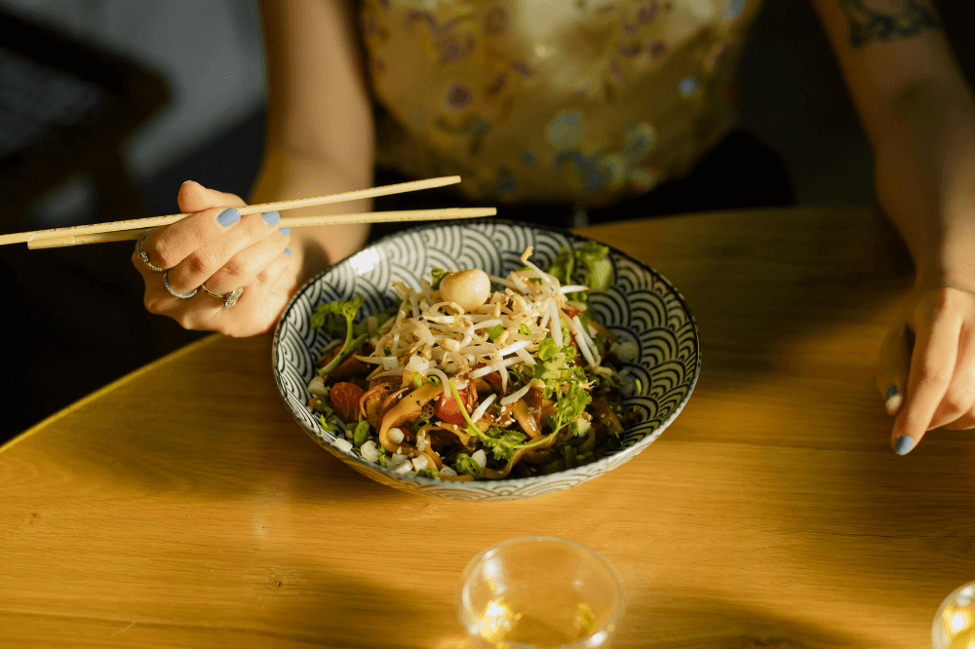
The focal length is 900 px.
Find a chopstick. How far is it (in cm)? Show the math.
Position in the image: (285, 222)
Edge pixels: (27, 242), (495, 210)
Size in the image = sqrt((495 - 27)**2 + (242 - 210)**2) = 469 px
Physical size ~ 21.0 cm
Depth = focal length * physical size / size in the image = 900 * 21.0 / 469 = 40.3 cm
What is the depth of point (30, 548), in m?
0.351
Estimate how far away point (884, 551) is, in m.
0.345
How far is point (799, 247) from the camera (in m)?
0.509
